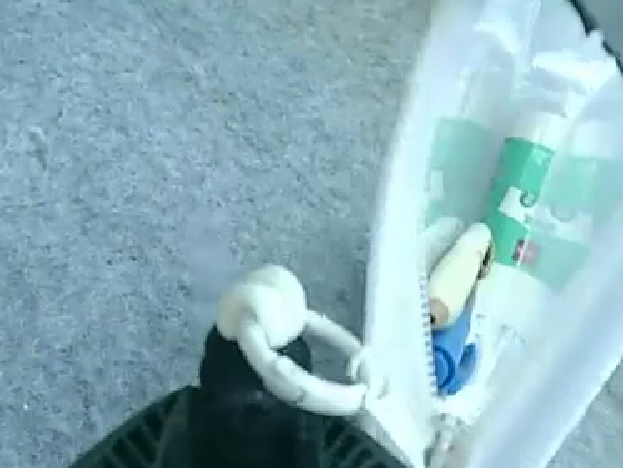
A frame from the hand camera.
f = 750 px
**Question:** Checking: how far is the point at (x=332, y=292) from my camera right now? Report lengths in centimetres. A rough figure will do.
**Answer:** 32cm

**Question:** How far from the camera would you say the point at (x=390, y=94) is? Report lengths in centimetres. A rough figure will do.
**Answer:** 43cm

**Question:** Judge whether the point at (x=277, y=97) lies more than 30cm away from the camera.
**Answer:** Yes

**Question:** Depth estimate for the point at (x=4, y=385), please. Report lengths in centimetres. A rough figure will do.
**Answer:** 26cm

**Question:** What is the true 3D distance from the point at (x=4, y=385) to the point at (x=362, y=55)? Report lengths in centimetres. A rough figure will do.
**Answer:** 28cm

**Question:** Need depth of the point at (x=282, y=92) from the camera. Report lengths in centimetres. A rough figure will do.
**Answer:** 40cm

